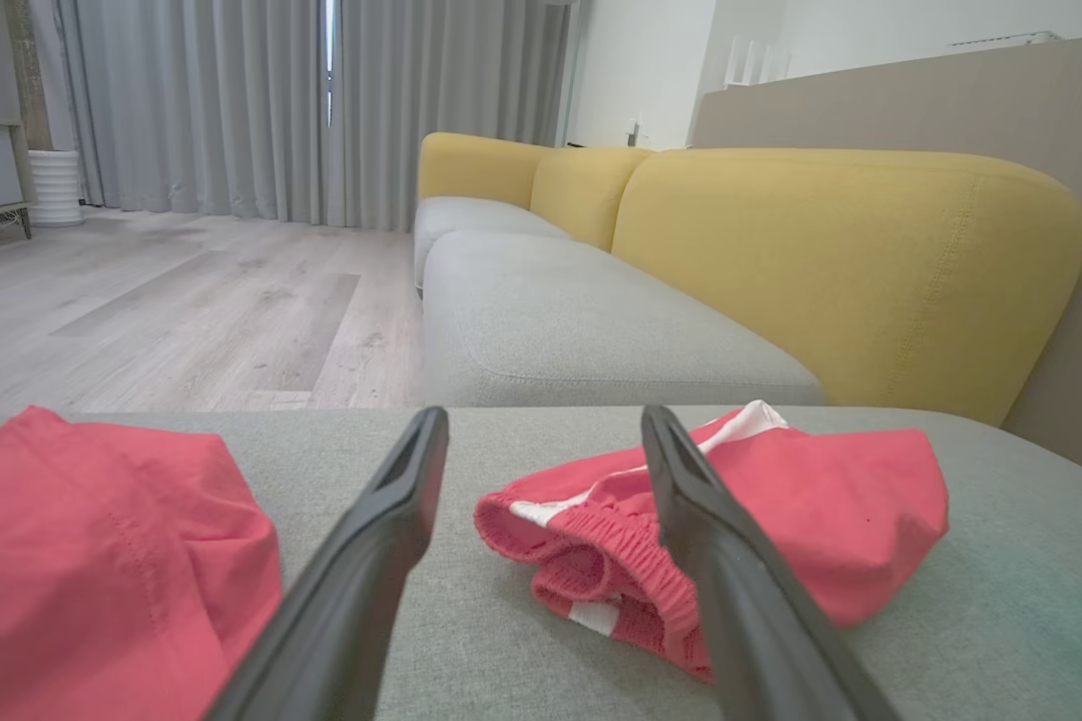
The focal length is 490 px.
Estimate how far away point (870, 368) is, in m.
0.716
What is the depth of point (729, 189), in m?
1.063
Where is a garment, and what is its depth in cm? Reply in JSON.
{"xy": [842, 494], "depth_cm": 26.6}
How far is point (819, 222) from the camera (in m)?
0.811
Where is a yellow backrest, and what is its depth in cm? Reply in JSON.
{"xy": [890, 258], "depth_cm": 68.9}
